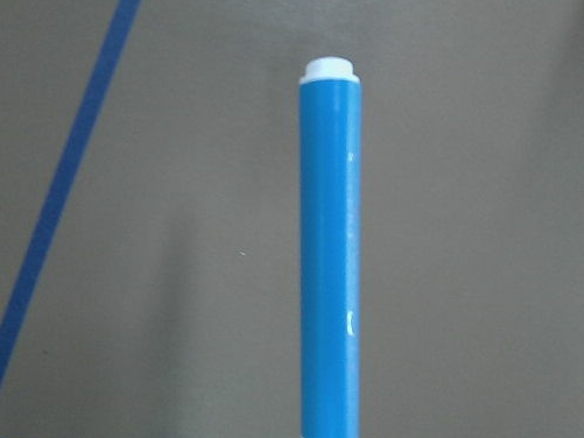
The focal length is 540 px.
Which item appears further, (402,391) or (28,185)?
(402,391)

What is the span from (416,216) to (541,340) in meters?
0.112

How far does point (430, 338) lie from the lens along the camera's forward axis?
1.025 feet

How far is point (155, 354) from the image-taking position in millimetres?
283

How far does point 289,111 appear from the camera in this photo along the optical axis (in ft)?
0.936

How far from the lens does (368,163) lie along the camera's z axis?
0.972 ft

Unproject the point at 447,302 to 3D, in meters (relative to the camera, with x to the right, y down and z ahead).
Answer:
(0.090, 0.048, 0.312)

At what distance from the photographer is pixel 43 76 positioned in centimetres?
26.1

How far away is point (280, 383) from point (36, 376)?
127 millimetres

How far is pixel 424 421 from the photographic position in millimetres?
316

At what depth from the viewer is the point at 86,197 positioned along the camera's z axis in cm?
26.9

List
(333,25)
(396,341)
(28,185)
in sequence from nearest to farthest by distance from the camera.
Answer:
1. (28,185)
2. (333,25)
3. (396,341)

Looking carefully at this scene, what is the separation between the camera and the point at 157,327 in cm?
28.2

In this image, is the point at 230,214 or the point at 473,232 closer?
the point at 230,214

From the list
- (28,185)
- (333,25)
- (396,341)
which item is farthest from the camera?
(396,341)

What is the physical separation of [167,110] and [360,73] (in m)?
0.104

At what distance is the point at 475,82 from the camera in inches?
11.97

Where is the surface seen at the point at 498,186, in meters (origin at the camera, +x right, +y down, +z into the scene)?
(0.119, -0.018, 0.312)

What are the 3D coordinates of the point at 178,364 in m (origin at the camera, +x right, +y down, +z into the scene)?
(-0.060, 0.078, 0.285)

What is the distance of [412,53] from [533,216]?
11.9cm

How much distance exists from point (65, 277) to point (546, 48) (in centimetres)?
29.2

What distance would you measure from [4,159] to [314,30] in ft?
0.555

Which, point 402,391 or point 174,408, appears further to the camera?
point 402,391
